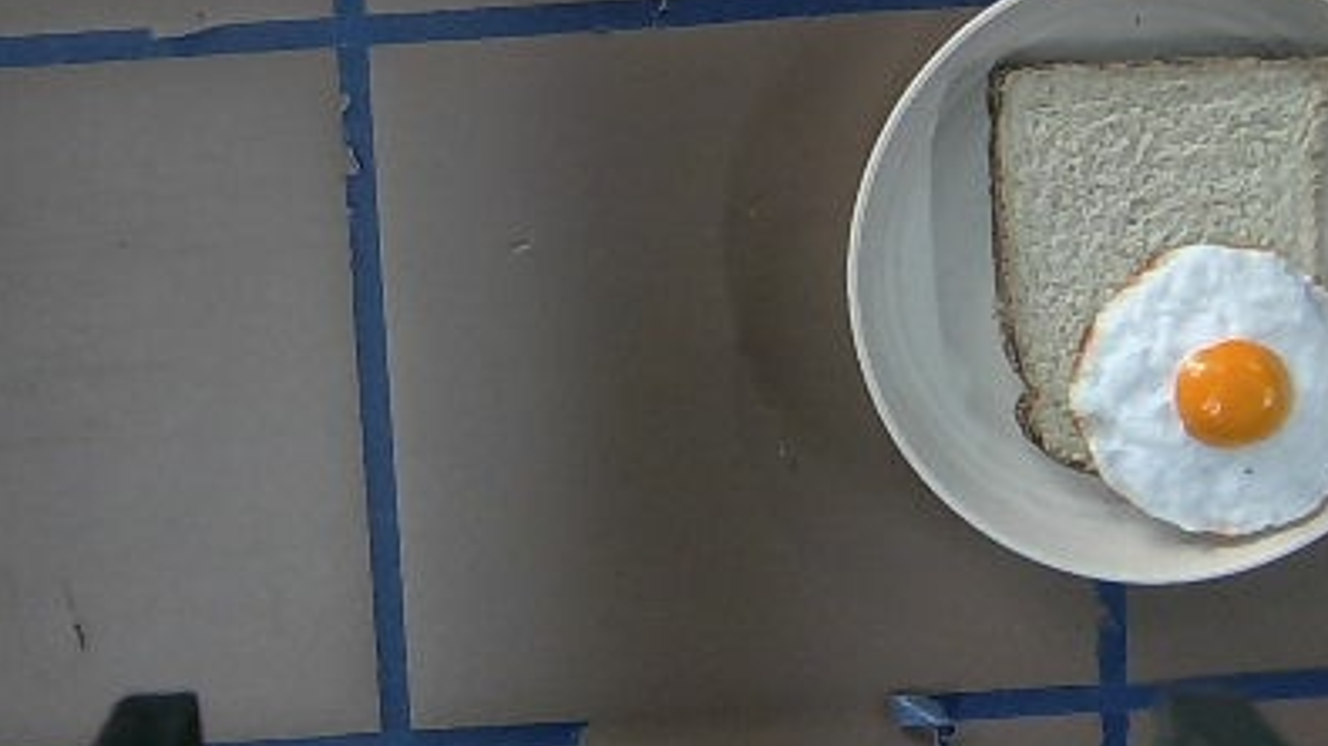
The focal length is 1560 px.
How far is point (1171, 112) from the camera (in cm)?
49.1
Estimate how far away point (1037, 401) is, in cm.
49.8
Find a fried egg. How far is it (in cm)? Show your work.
Position in the image: (1218, 384)
Opposite edges: (1217, 246), (1217, 532)
Apparent size = 532 - 246 = 286 px
True size ≈ 9.2 cm
Depth = focal length · true size / apparent size = 1560 · 9.2 / 286 = 50.2 cm
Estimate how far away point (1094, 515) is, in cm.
50.6
